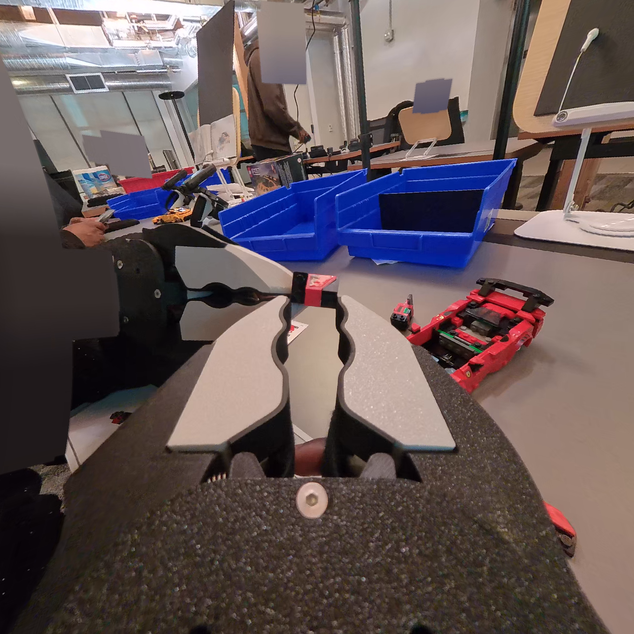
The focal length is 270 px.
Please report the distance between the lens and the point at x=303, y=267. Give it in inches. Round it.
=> 19 in
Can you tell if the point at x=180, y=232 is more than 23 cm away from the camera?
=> No
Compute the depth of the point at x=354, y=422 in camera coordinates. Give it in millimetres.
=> 69 mm
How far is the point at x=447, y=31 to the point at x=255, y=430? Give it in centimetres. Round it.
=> 565 cm
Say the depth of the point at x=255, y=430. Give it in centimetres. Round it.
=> 7 cm
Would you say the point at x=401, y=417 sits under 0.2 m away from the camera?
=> Yes
